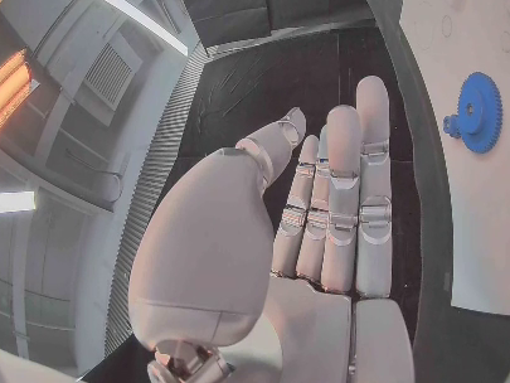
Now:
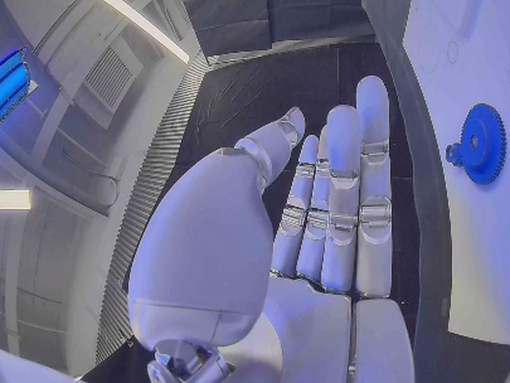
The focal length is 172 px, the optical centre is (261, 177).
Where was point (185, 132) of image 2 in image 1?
[187, 124]
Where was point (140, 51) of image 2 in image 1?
[139, 46]
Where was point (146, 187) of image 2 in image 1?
[150, 180]
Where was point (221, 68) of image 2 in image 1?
[220, 58]
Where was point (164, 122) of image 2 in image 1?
[165, 115]
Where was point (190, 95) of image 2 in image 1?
[190, 87]
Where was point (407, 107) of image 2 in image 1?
[405, 87]
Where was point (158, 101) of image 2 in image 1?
[158, 95]
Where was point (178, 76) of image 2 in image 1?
[177, 69]
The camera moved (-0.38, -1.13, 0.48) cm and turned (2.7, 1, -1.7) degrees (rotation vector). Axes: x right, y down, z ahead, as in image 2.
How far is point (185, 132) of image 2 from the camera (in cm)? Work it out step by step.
In image 1: (187, 124)
Lens distortion: too large to triangulate
Estimated depth ~ 124.3 cm
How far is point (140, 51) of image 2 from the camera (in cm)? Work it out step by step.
In image 1: (139, 46)
Lens distortion: too large to triangulate
Estimated depth ~ 177.9 cm
